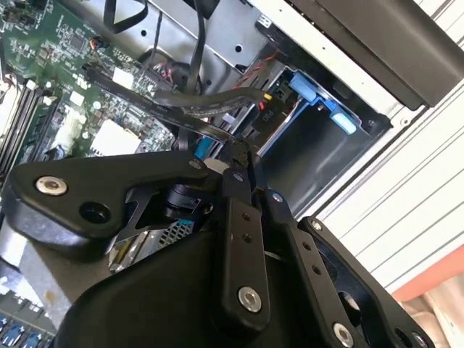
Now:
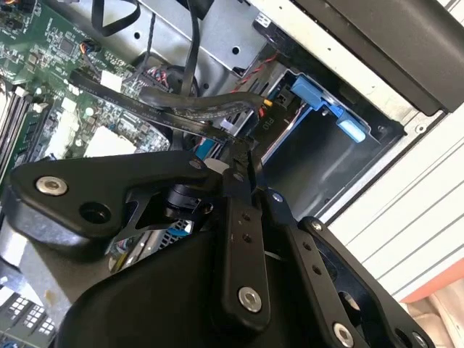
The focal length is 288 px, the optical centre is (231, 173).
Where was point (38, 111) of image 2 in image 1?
[48, 104]
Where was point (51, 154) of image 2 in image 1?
[58, 146]
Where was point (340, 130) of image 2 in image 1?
[333, 123]
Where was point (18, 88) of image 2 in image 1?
[29, 81]
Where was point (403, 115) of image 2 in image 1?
[389, 109]
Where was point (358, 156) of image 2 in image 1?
[350, 147]
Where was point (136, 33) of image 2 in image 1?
[143, 31]
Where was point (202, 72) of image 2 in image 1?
[205, 68]
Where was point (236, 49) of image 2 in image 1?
[239, 47]
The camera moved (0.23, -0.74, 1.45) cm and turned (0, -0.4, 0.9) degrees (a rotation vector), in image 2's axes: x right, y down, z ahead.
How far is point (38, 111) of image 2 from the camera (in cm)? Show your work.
Same point in image 1: (48, 104)
Lens distortion: small
Without the rotation = (48, 104) rotated by (0, 0.4, -0.9) degrees = (50, 107)
Disparity in x = 50 − 38 = 12 px
Pixels from centre = 50 − 231 = -181 px
Depth = (focal length × move right − pixels from centre × move ahead) ÷ disparity = (288 × 0.23 − (-181) × 1.45) ÷ 12 = (66.24 − (-262.45)) ÷ 12 = 328.69 ÷ 12 = 27.4 cm
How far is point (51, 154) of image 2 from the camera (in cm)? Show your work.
Same point in image 1: (58, 146)
Lens distortion: small
Without the rotation = (58, 146) rotated by (0, 0.4, -0.9) degrees = (60, 149)
Disparity in x = 60 − 51 = 9 px, too small to triangulate
Depth by eye ≈ 32.3 cm
